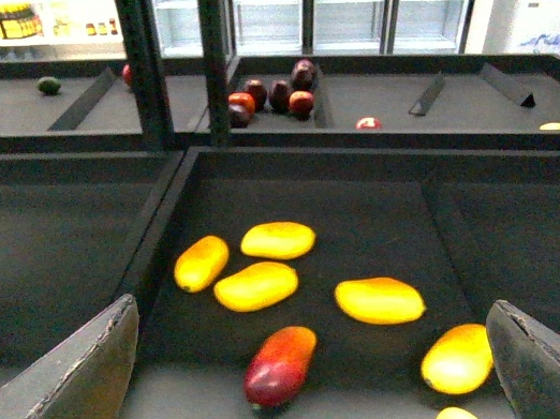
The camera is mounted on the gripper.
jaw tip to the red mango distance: 43.4 cm
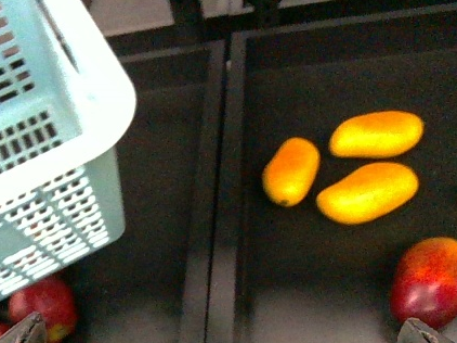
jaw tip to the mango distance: 39.5 cm
